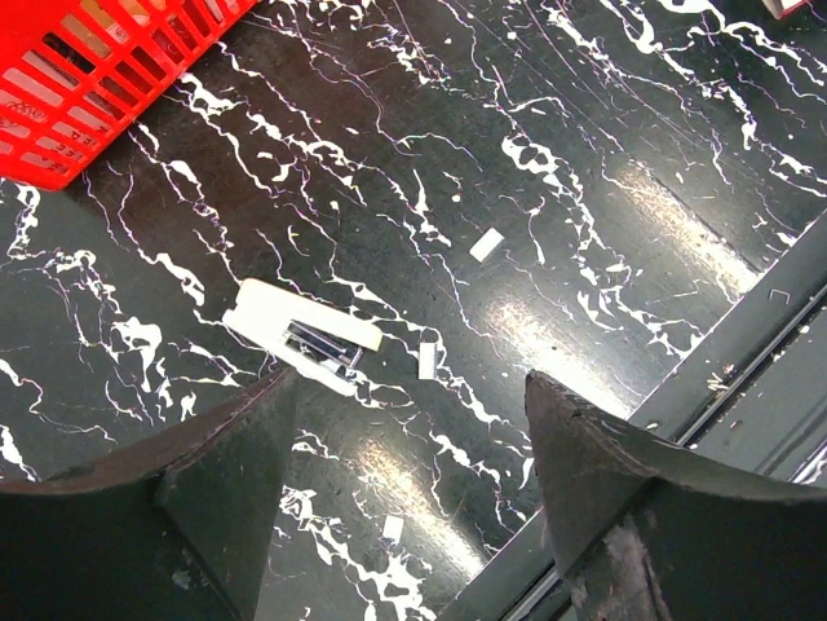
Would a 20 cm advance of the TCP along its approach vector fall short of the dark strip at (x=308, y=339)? no
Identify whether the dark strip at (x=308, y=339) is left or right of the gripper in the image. Left, I think.
